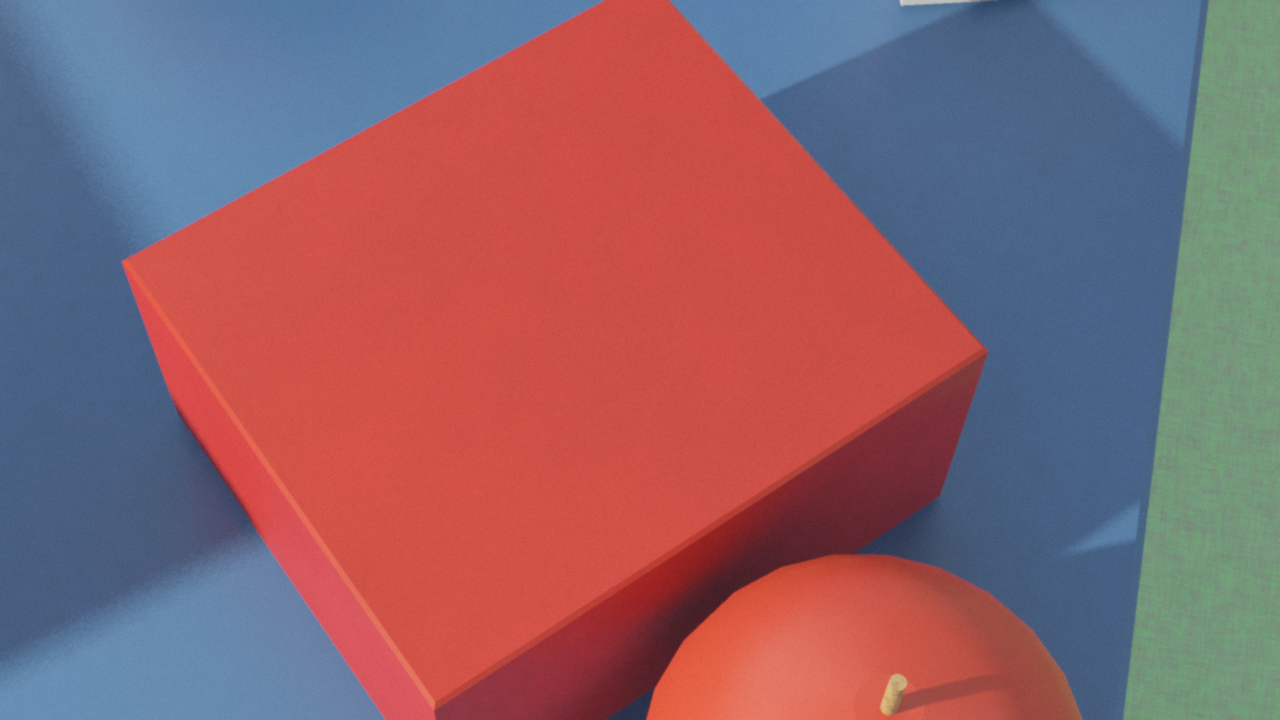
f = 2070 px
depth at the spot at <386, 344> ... 34.2 centimeters
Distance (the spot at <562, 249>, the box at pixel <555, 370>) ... 2.4 centimeters
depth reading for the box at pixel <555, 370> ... 34.0 centimeters
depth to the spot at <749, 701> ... 30.7 centimeters
